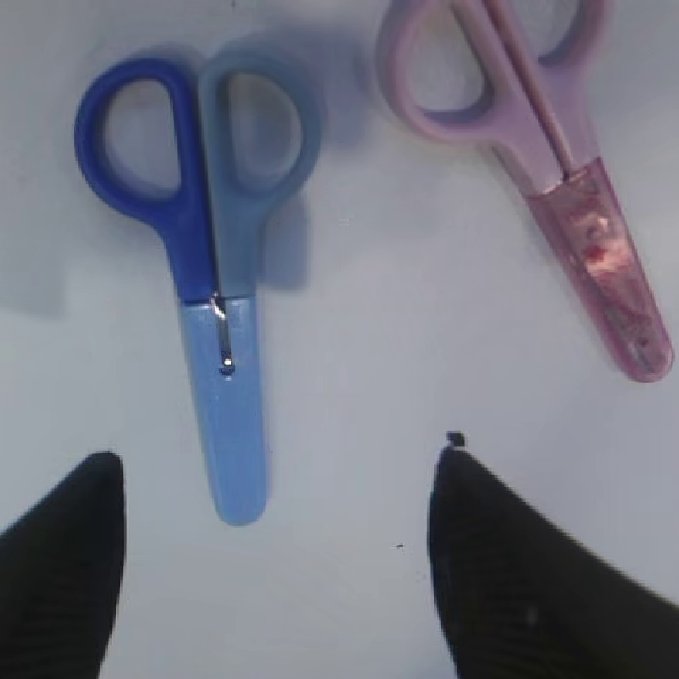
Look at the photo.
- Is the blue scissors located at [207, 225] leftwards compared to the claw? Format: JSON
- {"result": true}
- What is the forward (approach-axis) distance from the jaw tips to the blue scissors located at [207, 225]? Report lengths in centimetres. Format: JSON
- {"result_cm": 5.9}
